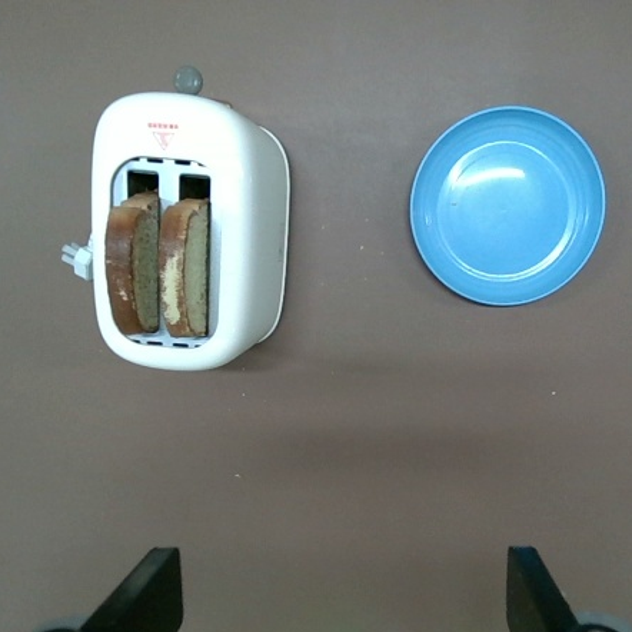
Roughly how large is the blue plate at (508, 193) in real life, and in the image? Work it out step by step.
Actual size ≈ 19.7 cm
Edges: (436, 276), (578, 135)
Size in the image = sqrt((578 - 436)^2 + (276 - 135)^2) = 200 px
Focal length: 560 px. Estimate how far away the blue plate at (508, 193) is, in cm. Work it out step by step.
Distance = focal length * actual size / size in the image = 560 * 19.7 / 200 = 55.2 cm
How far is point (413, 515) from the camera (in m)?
0.663
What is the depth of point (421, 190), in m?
0.567
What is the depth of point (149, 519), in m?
0.671
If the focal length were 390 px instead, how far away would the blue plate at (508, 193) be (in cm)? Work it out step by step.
Distance = focal length * actual size / size in the image = 390 * 19.7 / 200 = 38.4 cm
